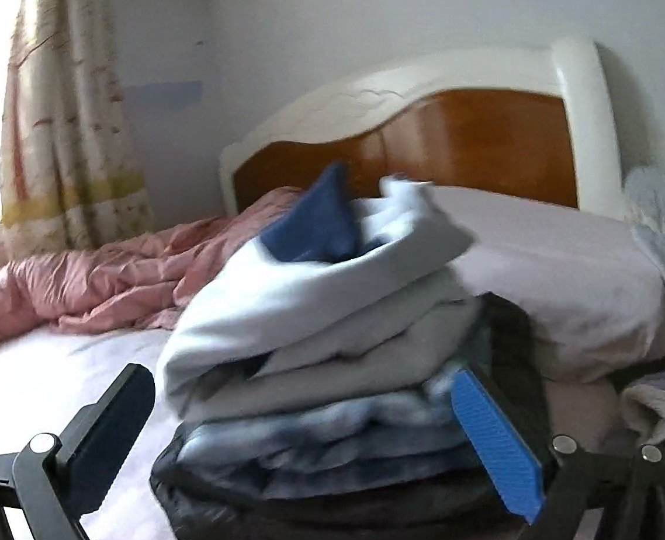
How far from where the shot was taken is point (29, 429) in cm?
35.9

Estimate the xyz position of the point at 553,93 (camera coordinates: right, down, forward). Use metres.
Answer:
(0.510, -0.391, 0.628)

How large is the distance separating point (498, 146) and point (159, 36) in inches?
62.03

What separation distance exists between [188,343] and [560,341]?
36.5 centimetres

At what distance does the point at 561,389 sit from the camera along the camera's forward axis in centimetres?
31.0

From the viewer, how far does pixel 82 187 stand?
1060mm

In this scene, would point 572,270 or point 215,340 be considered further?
point 572,270

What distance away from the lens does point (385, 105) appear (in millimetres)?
948

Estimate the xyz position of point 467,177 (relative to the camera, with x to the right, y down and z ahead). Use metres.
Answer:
(0.342, -0.229, 0.833)

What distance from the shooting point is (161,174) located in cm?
143.9

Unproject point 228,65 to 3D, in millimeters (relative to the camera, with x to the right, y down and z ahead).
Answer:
(-476, -968, 1443)

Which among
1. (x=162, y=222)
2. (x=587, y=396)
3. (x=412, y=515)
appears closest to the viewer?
(x=412, y=515)

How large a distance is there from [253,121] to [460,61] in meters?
0.946

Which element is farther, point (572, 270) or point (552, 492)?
point (572, 270)

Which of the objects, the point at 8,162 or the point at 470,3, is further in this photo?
the point at 8,162

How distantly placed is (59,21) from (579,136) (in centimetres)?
172.2

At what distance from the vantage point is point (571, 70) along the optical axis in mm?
550

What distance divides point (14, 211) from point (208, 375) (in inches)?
49.81

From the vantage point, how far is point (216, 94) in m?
1.563

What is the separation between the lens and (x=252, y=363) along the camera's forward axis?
232mm

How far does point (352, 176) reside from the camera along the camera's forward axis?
3.578 feet

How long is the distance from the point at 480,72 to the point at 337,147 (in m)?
0.520

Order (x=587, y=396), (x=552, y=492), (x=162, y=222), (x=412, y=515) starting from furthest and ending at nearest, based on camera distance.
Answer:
(x=162, y=222)
(x=587, y=396)
(x=412, y=515)
(x=552, y=492)
